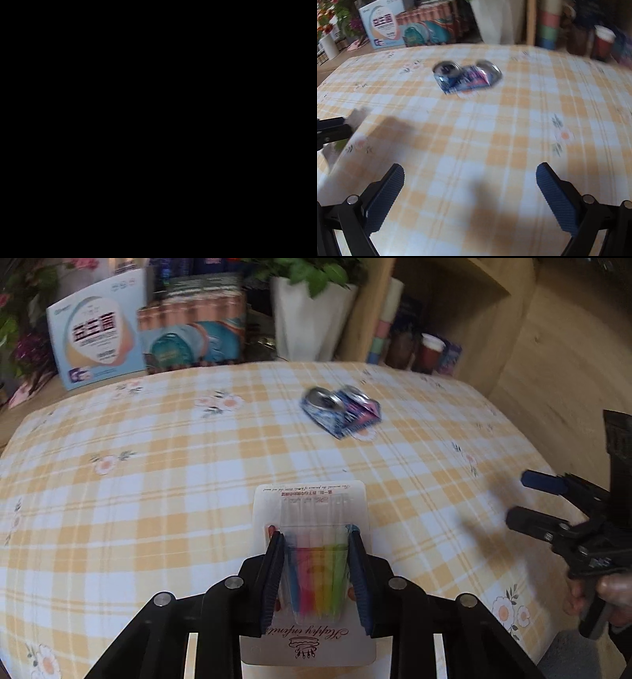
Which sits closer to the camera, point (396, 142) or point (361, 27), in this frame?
The nearer one is point (396, 142).

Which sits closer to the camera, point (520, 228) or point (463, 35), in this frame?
The nearer one is point (520, 228).

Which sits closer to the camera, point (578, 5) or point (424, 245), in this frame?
The nearer one is point (424, 245).

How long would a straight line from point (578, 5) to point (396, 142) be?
Looks like 71.7 cm.

